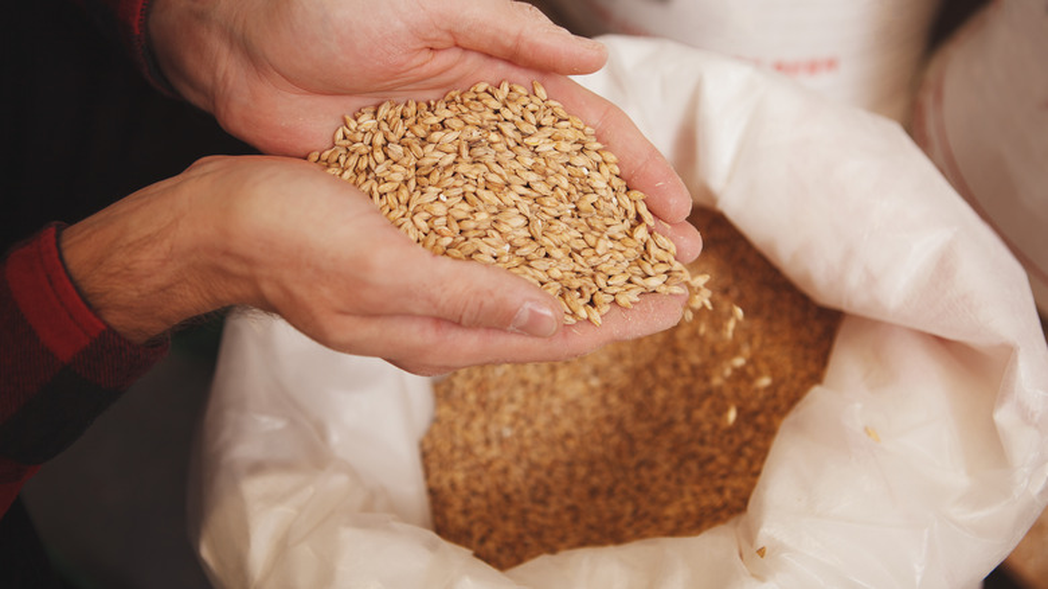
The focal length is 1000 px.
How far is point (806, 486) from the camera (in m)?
0.355
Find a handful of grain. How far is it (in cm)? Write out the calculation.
Pixel: (512, 195)
Endpoints: (345, 117), (708, 292)
Apparent size = √((708 - 345)² + (292 - 117)²) = 403 px
True size ≈ 14.5 cm
Distance from the camera = focal length · true size / apparent size = 1000 · 14.5 / 403 = 36.0 cm
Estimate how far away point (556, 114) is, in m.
0.378
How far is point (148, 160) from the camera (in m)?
0.446
